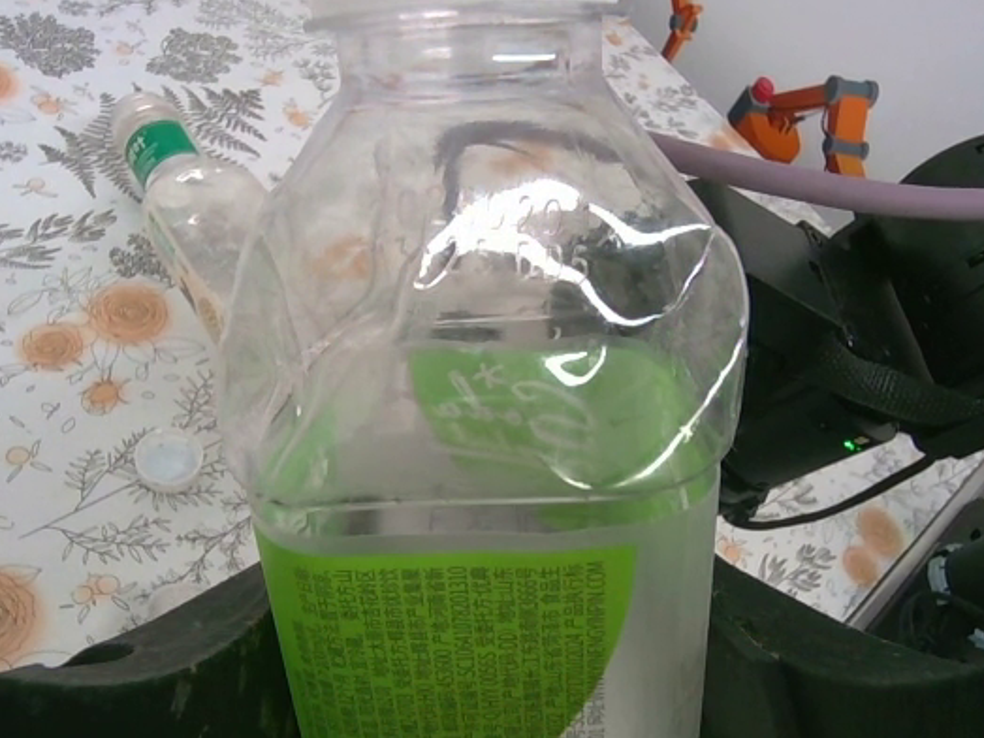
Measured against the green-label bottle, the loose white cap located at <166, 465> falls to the left in the image.
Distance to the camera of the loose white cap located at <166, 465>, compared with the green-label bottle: farther.
